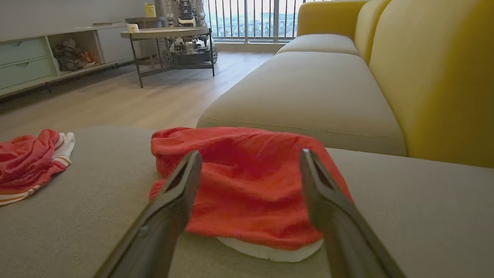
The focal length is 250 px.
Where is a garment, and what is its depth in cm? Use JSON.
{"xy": [246, 187], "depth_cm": 25.5}
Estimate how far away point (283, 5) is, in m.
3.223
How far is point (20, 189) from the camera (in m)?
0.331
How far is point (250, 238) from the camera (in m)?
0.223
